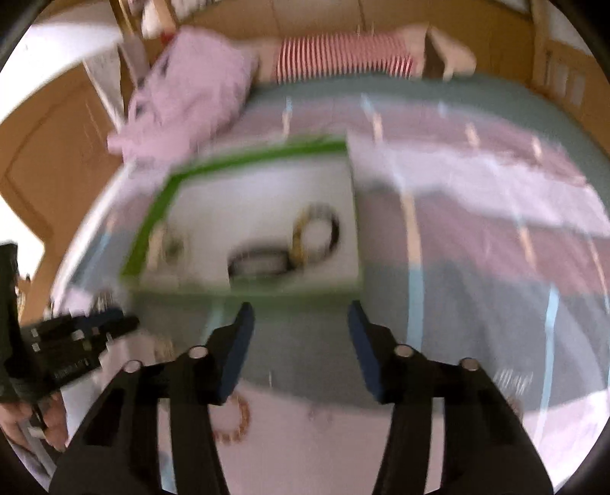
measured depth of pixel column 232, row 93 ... 53.5 centimetres
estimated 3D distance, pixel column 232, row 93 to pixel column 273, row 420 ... 71.3 centimetres
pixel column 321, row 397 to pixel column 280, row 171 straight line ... 28.6 centimetres
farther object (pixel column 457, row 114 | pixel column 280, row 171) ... pixel column 457, row 114
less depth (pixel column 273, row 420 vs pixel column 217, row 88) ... pixel column 273, row 420
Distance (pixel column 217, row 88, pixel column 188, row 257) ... 49.0 centimetres
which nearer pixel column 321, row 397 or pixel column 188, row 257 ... pixel column 321, row 397
